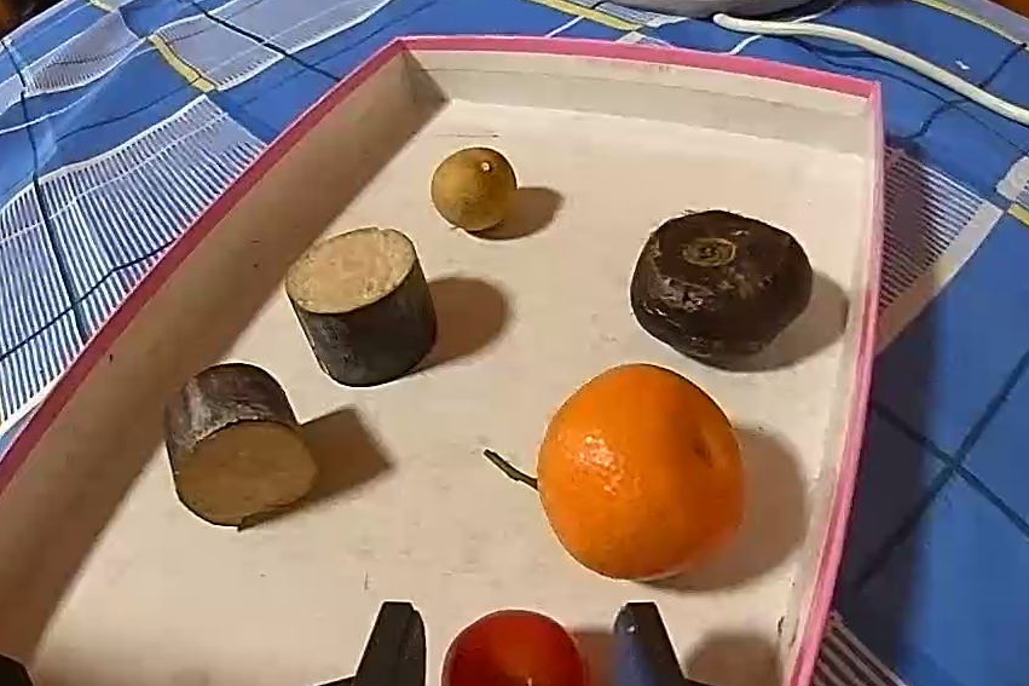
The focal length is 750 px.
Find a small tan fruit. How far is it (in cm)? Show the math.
Position in the image: (474, 189)
Endpoints: (445, 158), (507, 221)
Size in pixels = √((507 - 445)² + (221 - 158)²) = 88 px
Physical size ≈ 2.7 cm
Distance = focal length · physical size / size in pixels = 750 · 2.7 / 88 = 23.0 cm
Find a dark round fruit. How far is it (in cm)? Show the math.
Position in the image: (722, 286)
Endpoints: (639, 254), (795, 319)
Size in pixels = √((795 - 639)² + (319 - 254)²) = 169 px
Physical size ≈ 4.1 cm
Distance = focal length · physical size / size in pixels = 750 · 4.1 / 169 = 18.2 cm
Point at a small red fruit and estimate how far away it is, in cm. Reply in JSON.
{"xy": [513, 679], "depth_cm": 11.9}
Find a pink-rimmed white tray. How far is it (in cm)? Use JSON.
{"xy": [655, 65], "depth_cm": 23.7}
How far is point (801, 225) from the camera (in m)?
0.209
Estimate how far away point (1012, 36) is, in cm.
27.9
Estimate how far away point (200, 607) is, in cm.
16.1
